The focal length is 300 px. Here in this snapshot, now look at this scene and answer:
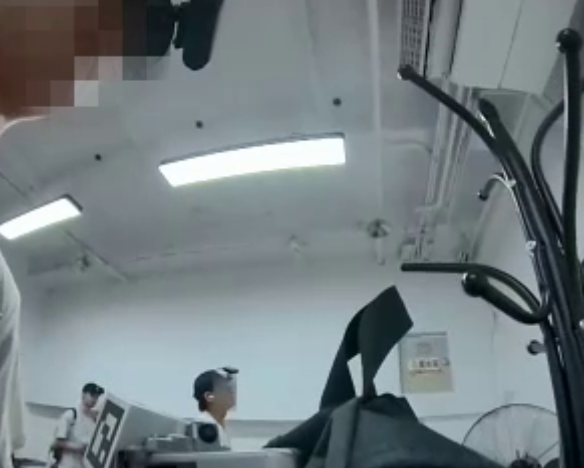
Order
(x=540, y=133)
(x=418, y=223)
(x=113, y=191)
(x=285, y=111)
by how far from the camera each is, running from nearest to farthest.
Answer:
(x=540, y=133)
(x=285, y=111)
(x=418, y=223)
(x=113, y=191)

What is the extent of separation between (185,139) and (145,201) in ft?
2.658

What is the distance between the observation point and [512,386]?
165.1 cm

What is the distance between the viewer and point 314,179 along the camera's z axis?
8.487ft

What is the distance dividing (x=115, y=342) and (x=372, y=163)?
10.382 ft

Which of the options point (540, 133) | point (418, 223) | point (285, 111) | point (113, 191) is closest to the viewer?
point (540, 133)

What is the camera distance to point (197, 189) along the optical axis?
2.809 m

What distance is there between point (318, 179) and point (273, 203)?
46.0cm

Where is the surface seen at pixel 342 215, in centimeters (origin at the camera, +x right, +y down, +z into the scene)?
(43.9, -16.9, 277.3)

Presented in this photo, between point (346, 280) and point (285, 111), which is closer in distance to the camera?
point (285, 111)

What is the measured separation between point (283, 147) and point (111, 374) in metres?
2.895

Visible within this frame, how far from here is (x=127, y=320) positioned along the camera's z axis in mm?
3260

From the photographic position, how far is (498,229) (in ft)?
7.151

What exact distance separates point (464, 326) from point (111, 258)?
3.872 m

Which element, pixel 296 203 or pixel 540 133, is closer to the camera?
pixel 540 133

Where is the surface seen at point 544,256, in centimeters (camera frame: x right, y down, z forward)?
(25.5, 0.6, 25.1)

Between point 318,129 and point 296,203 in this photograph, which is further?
point 296,203

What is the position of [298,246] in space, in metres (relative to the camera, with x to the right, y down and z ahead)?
(0.051, 0.106, 2.824)

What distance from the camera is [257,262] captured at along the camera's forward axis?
3.202 meters

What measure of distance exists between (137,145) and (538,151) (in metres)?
2.863

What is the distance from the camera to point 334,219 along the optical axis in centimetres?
282.3

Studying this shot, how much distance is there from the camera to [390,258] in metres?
2.895

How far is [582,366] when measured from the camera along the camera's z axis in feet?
0.568
